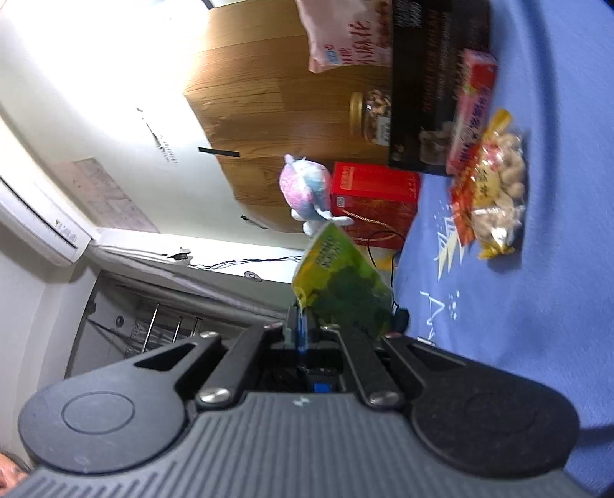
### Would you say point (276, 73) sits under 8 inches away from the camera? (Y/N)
N

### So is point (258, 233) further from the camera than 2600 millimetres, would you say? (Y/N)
N

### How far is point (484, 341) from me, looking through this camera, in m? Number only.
0.165

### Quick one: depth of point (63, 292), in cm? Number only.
148.6

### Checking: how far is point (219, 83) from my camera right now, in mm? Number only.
517

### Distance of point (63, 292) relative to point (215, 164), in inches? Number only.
66.8

